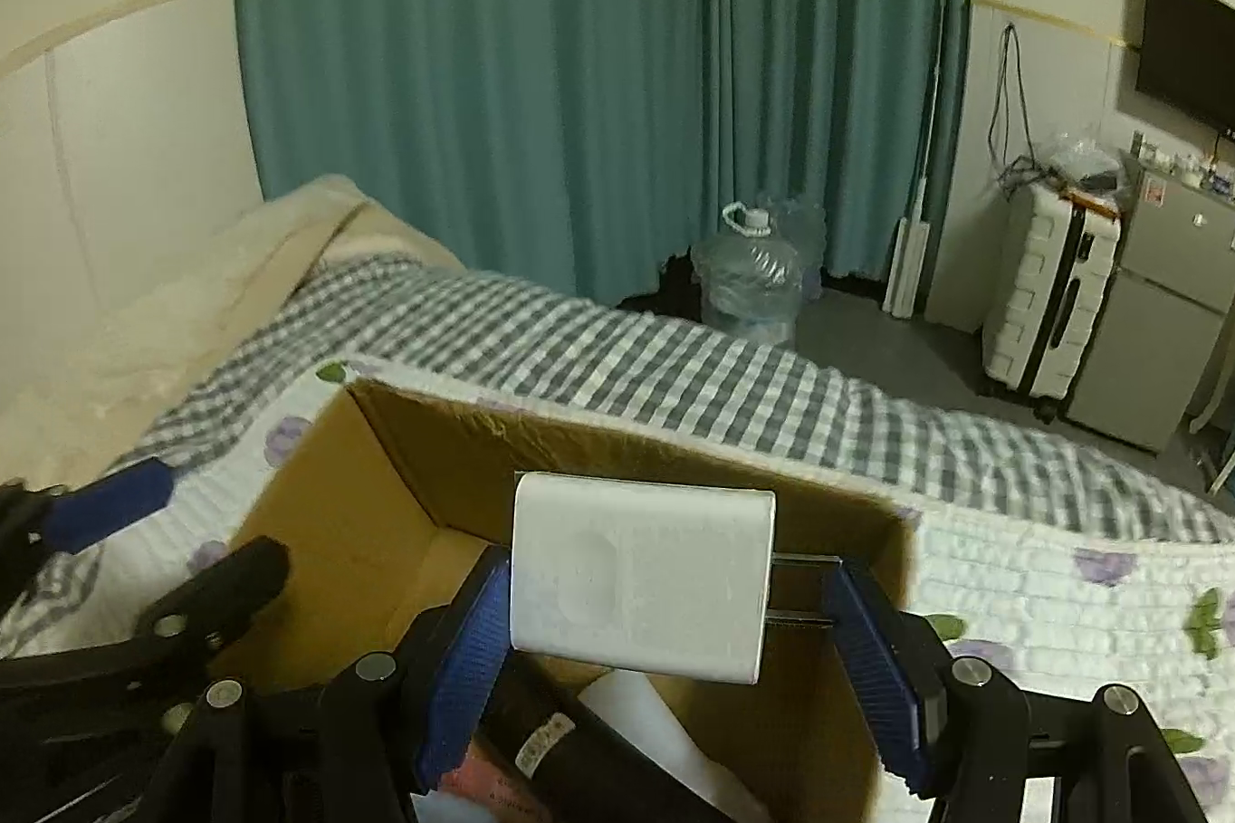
To grasp the white plug adapter, what opening width is needed (cm)? Number only.
5.0
For this photo, is the small label or the bed stand teal curtains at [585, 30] closer to the camera?
small label
Out of the white plug adapter and the white suitcase, which is closer in?
white plug adapter
